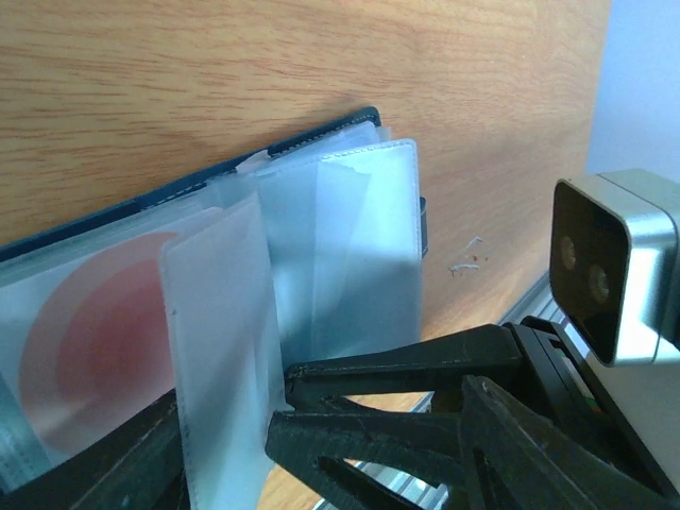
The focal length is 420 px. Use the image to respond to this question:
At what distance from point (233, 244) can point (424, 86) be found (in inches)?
5.33

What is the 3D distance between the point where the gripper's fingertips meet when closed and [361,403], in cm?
11.0

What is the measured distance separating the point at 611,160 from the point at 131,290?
613 millimetres

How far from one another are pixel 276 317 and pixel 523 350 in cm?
8.4

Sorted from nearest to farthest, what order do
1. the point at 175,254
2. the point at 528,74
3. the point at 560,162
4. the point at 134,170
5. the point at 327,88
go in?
the point at 175,254, the point at 134,170, the point at 327,88, the point at 528,74, the point at 560,162

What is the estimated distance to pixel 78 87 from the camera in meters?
0.084

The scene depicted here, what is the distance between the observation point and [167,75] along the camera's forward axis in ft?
0.323

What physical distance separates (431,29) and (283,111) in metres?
0.100

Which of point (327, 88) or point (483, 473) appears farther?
point (327, 88)

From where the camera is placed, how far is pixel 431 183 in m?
0.212

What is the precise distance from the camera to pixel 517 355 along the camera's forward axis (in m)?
0.136

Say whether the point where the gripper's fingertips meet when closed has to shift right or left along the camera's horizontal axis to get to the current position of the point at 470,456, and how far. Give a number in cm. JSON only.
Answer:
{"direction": "right", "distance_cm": 2.8}

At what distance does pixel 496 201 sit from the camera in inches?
11.46

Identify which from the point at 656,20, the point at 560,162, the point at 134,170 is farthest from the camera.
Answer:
the point at 656,20

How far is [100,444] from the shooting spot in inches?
2.48

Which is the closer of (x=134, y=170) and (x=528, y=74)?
(x=134, y=170)

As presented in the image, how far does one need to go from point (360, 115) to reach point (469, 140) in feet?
0.349

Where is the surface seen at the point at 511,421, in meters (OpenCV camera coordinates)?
(0.031, 0.030, 0.073)

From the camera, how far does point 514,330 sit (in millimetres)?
150

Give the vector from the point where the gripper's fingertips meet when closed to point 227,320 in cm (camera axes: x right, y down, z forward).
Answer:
(-2.5, -1.9, -0.4)

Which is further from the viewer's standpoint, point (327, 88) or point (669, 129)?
point (669, 129)

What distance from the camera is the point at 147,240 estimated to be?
95 mm

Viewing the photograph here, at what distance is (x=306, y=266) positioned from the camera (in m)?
0.133

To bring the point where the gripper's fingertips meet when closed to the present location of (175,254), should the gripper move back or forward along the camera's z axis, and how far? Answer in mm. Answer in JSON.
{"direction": "back", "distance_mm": 25}

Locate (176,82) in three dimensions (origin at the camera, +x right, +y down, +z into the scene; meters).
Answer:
(-0.039, -0.041, 0.100)

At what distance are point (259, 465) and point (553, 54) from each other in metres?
0.365

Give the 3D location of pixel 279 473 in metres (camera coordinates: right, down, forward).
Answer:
(-0.022, 0.085, 0.159)
